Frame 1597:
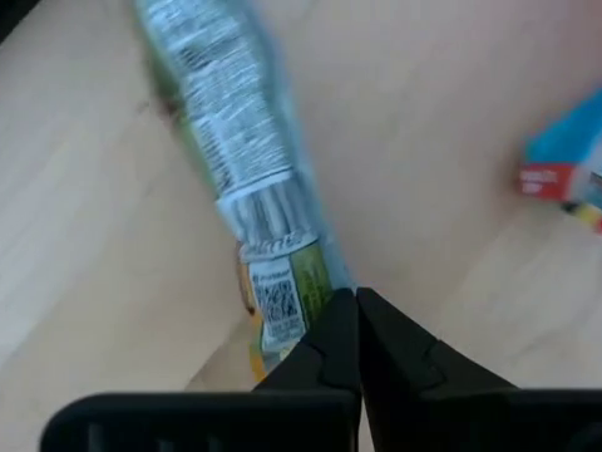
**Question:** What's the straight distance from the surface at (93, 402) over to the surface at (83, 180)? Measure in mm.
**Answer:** 122 mm

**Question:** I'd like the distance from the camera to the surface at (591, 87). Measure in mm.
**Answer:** 144 mm

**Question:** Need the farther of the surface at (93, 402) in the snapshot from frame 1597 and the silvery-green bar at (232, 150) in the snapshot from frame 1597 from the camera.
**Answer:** the silvery-green bar at (232, 150) in the snapshot from frame 1597

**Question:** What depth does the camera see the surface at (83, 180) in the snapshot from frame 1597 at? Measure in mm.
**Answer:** 139 mm

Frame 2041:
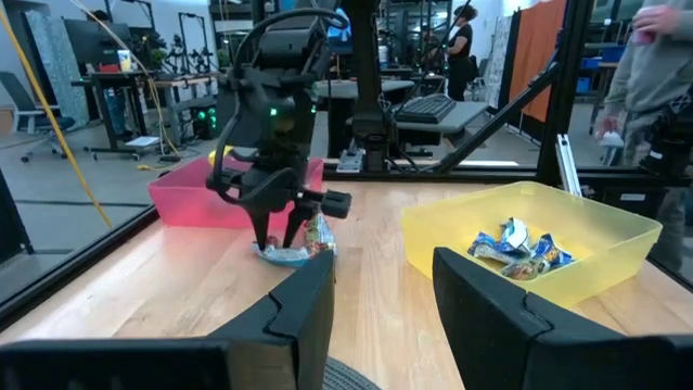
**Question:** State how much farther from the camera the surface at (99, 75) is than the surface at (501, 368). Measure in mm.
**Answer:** 3398 mm

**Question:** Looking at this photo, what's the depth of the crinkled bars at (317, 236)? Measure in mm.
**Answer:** 487 mm

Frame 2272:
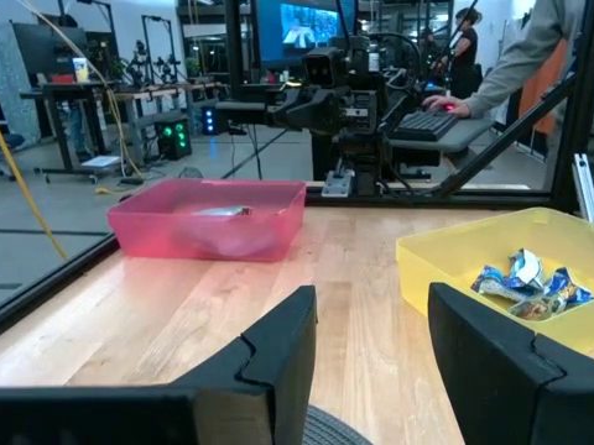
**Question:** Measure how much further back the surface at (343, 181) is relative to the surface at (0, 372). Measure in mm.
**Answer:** 451 mm

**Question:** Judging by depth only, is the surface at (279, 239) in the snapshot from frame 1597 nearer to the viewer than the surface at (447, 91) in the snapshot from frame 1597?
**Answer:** yes

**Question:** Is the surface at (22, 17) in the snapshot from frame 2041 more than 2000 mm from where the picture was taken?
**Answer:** yes

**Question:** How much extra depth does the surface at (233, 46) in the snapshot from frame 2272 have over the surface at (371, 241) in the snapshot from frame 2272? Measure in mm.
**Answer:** 590 mm

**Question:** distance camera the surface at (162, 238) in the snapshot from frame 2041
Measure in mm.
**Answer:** 536 mm

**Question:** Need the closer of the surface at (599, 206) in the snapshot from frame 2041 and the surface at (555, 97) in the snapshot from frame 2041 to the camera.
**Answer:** the surface at (599, 206) in the snapshot from frame 2041

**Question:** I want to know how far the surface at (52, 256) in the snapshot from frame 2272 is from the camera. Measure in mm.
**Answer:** 2734 mm

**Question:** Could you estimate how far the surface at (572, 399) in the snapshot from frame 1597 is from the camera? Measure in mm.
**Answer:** 34 mm

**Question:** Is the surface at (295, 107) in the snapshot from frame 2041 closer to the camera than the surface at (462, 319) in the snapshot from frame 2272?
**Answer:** no

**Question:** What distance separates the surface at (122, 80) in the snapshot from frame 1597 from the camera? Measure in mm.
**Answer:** 141 mm

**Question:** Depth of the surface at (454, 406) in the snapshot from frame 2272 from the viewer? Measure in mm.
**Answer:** 86 mm

